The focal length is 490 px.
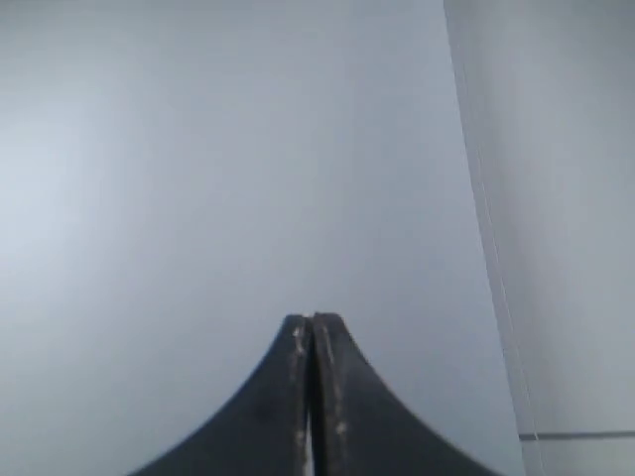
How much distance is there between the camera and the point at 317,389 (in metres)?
0.092

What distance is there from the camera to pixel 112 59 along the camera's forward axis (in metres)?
0.530

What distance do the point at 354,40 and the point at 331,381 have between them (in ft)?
1.616

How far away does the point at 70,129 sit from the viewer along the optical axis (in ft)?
1.641

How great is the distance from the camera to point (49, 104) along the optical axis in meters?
0.513

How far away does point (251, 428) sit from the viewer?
0.070 m

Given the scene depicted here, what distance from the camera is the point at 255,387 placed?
0.082 meters

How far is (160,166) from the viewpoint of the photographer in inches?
18.85

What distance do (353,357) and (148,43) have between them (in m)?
0.529

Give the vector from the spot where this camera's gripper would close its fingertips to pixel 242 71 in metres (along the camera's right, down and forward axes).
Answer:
(-0.077, -0.185, 0.396)

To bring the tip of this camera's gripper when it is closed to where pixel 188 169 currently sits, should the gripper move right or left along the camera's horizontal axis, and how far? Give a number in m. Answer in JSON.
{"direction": "left", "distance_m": 0.124}

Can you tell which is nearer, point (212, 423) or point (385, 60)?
point (212, 423)

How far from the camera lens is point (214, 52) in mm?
527

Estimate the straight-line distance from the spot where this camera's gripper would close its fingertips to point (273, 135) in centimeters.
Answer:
38.5

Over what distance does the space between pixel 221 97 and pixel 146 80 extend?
85 millimetres

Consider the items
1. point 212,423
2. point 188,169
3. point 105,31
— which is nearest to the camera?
point 212,423

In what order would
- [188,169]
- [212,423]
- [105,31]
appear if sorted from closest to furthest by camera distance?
[212,423] < [188,169] < [105,31]

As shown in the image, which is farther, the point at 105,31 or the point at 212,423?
the point at 105,31

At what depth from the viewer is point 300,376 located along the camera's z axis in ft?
0.283

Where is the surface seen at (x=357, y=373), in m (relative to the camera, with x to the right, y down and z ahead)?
(0.007, 0.028, 0.087)

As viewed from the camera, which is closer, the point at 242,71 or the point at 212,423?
the point at 212,423

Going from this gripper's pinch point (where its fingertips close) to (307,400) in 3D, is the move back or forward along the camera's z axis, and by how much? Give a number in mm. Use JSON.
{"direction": "back", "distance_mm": 34}

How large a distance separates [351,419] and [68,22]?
2.006ft

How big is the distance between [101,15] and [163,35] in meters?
0.081

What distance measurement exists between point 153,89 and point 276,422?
0.499m

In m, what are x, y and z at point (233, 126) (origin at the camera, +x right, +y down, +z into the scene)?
(-0.083, -0.091, 0.491)

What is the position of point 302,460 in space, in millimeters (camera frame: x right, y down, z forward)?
(-2, 31, 62)
